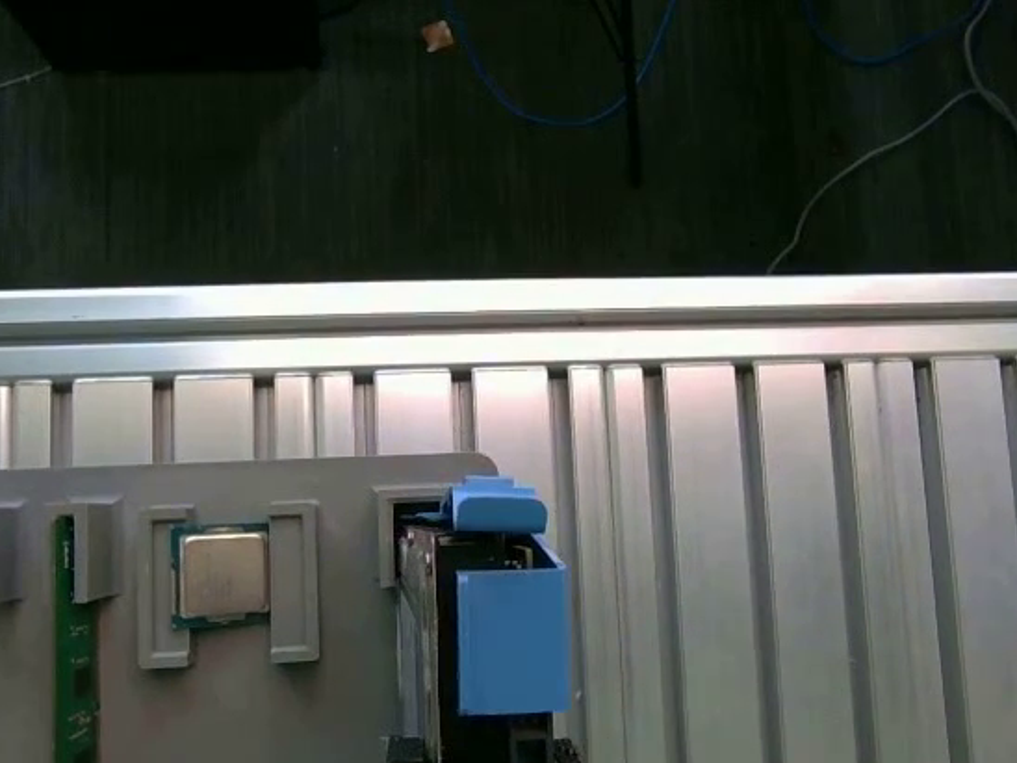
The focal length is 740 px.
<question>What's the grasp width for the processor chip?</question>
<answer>1.3 inches.</answer>
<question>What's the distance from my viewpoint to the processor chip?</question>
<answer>10.5 inches.</answer>
